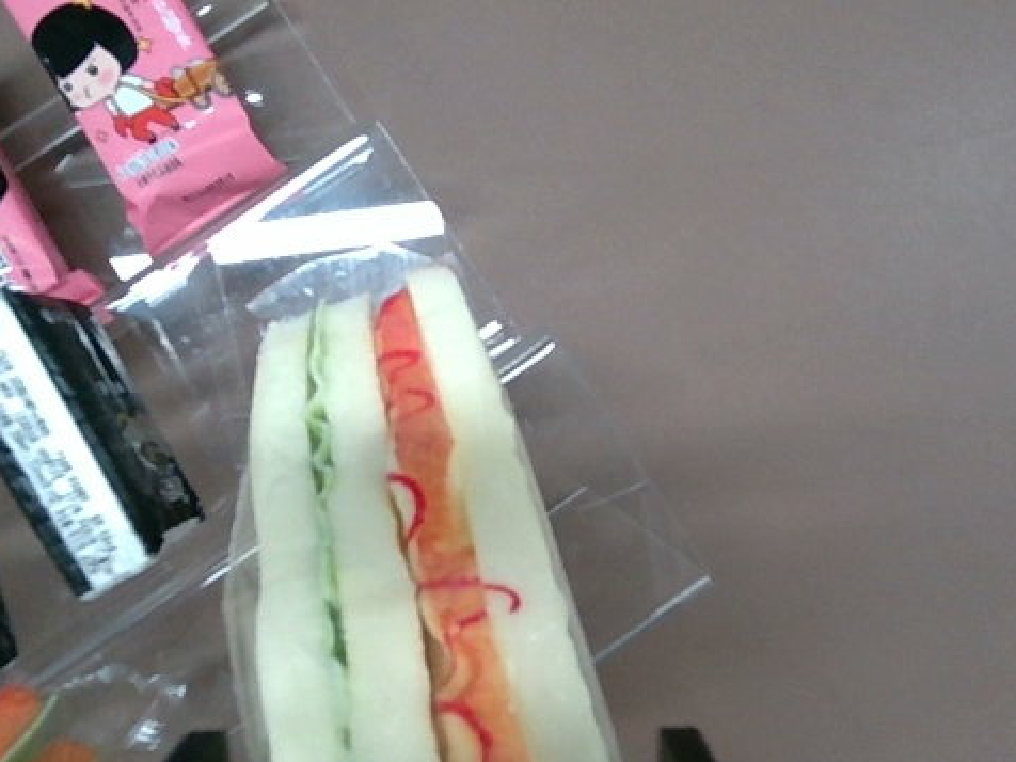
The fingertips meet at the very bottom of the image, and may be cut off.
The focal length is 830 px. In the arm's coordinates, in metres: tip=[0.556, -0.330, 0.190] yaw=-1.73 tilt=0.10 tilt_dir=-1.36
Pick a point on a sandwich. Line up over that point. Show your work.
Sandwich: at (430, 654)
Going straight down, the gripper lands at: (450, 744)
Gap right in the picture: about -0.003 m
Gap up in the picture: about 0.026 m
Picture right, in the arm's axes = (cos(yaw), sin(yaw)) = (cos(-1.73), sin(-1.73)) = (-0.159, -0.987)
Picture up, in the arm's axes = (-sin(yaw), cos(yaw)) = (0.987, -0.159)
Move = gap right * picture right + gap up * picture up = -0.003 * (-0.159, -0.987) + 0.026 * (0.987, -0.159) = (0.026, -0.001) m
Goal = tip + move = (0.556, -0.330) + (0.026, -0.001) = (0.582, -0.331) m
Length of the move = sqrt(0.026^2 + (-0.001)^2) = 0.026 m
Lined up to begin with (within 0.02 m)? 0.026 >= 0.02, so no
